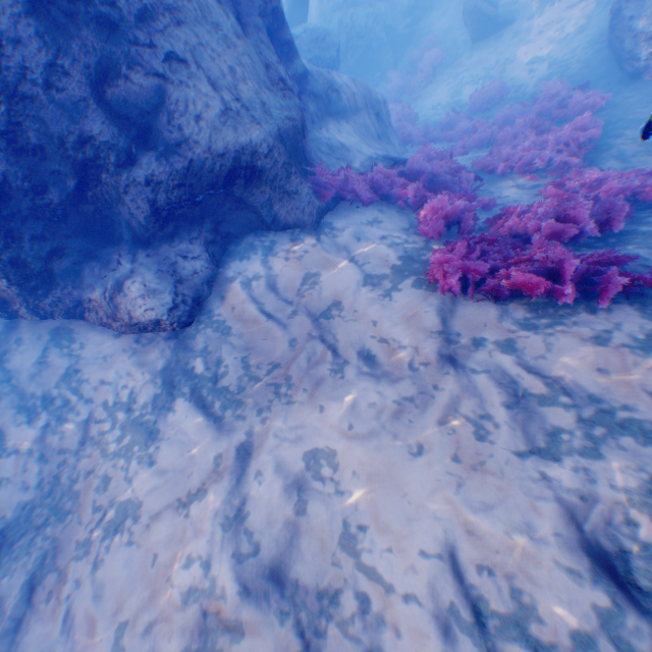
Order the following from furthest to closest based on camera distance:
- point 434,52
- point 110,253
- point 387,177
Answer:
point 434,52, point 387,177, point 110,253

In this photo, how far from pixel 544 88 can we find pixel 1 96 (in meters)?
13.3

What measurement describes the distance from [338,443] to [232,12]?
24.2ft

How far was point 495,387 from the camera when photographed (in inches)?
132

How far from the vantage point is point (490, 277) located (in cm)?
407

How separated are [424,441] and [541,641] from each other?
1.49 metres

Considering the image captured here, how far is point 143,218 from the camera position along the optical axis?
546cm

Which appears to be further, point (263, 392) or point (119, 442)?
point (119, 442)

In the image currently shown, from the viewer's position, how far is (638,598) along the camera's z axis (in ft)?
6.97

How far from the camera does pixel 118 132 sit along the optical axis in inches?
194

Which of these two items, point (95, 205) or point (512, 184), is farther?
point (512, 184)

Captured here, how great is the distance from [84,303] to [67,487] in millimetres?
2981

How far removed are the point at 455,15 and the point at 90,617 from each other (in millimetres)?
23964

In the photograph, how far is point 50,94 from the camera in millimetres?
4344

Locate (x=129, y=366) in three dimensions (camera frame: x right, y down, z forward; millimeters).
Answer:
(-3283, 674, 5457)

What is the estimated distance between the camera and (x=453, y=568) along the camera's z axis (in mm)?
2537

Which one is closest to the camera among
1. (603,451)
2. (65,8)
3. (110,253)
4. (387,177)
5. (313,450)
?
(603,451)

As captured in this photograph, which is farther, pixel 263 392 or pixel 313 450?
pixel 263 392

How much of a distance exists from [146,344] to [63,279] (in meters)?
1.73

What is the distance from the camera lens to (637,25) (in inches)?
327

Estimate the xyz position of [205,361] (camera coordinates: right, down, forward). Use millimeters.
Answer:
(-1889, 550, 5102)

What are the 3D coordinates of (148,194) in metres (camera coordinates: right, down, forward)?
(-2.84, -2.11, 5.21)

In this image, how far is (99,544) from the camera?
3.76 m
